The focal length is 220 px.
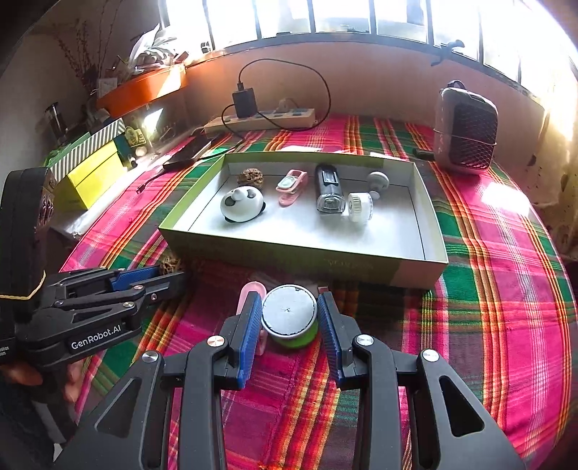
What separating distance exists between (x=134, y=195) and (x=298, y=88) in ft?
1.437

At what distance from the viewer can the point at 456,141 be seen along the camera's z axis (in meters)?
0.221

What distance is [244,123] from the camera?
0.426m

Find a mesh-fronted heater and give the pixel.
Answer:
[466,134]

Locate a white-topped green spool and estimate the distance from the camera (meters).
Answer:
(289,315), 0.121 meters

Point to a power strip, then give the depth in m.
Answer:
[260,121], 0.417 m

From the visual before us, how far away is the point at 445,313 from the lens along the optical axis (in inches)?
5.22

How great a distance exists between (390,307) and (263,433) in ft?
0.401

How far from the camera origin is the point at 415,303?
0.470 feet

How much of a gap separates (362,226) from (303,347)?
0.403ft

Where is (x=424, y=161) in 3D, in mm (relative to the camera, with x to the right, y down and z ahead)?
(218, -130, 288)

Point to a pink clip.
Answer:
[256,286]

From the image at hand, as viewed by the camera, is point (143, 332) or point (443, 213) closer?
point (143, 332)

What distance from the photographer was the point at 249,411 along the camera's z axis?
10.8 centimetres

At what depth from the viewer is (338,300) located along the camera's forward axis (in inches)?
6.14

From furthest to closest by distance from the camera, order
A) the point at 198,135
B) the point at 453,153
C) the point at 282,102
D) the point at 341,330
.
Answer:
the point at 198,135 → the point at 282,102 → the point at 453,153 → the point at 341,330

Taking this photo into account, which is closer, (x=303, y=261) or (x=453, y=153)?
(x=303, y=261)

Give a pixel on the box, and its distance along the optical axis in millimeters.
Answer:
(289,253), 154 millimeters

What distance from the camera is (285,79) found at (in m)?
0.440

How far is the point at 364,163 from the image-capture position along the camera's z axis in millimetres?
233

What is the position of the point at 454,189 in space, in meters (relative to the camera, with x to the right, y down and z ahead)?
(0.227, -0.072, 0.232)

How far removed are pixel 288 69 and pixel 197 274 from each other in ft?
1.680
